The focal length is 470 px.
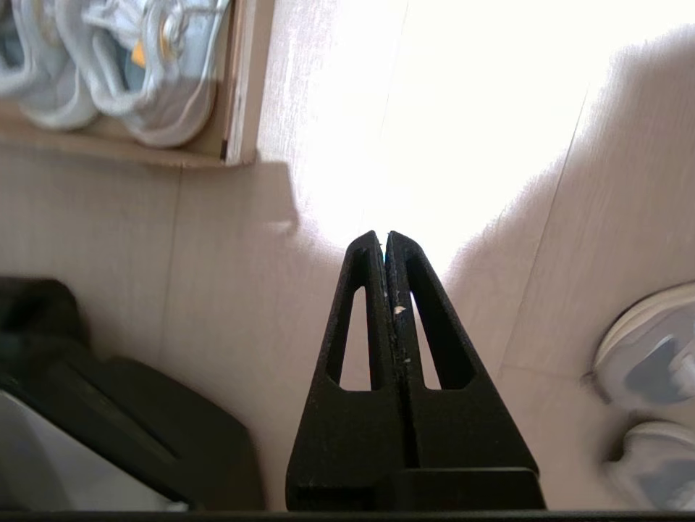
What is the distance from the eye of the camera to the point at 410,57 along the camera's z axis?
0.481 m

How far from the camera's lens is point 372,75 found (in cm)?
48.6

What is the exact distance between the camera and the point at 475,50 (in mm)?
479

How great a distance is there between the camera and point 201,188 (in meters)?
0.520

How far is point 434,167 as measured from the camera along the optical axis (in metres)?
0.513

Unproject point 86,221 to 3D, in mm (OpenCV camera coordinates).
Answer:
(-295, -45, 528)

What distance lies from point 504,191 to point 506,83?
112 millimetres

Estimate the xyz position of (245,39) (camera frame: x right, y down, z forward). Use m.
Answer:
(-0.104, -0.226, 0.479)

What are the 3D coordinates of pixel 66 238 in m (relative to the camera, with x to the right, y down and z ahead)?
(-0.322, -0.025, 0.534)

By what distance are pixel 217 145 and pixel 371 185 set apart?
172 millimetres

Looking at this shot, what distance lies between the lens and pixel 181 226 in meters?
0.530

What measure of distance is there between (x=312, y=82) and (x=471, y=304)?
12.11 inches

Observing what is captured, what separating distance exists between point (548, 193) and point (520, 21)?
179 mm

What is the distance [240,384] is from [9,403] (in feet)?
0.989

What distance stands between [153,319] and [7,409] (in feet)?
0.853

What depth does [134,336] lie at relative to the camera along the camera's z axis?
56.5cm

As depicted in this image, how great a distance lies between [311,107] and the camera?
0.496 m

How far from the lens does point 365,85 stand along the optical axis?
48.9cm
